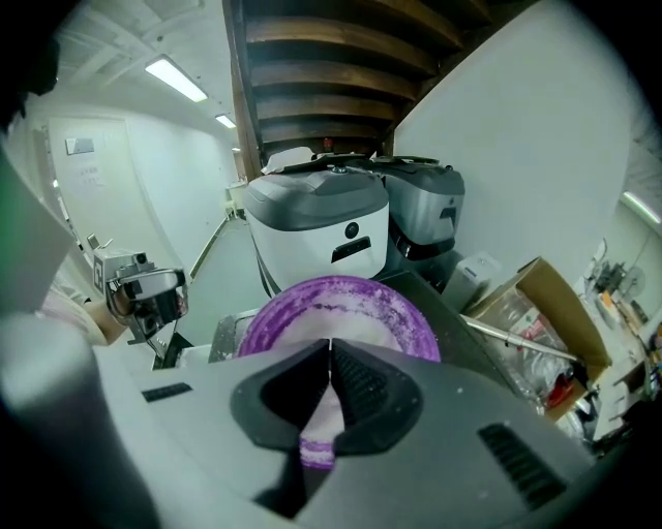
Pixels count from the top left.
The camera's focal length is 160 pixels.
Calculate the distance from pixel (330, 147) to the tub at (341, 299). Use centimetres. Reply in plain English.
I'd say 142.2cm.
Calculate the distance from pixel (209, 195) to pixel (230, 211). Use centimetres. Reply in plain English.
I'd say 91.2cm.
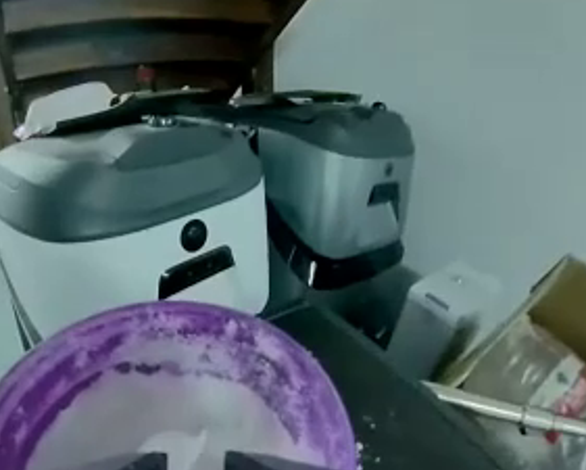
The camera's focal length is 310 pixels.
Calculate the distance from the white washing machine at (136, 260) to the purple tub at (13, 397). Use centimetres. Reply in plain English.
I'd say 32.2cm.
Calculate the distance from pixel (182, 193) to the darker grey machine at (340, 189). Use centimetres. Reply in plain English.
I'd say 53.8cm.
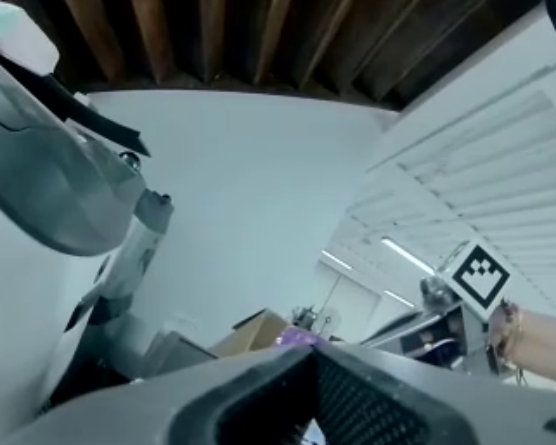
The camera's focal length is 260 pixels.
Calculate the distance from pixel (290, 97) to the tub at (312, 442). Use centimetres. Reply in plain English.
I'd say 165.1cm.
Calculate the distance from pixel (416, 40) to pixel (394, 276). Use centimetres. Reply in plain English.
I'd say 458.8cm.
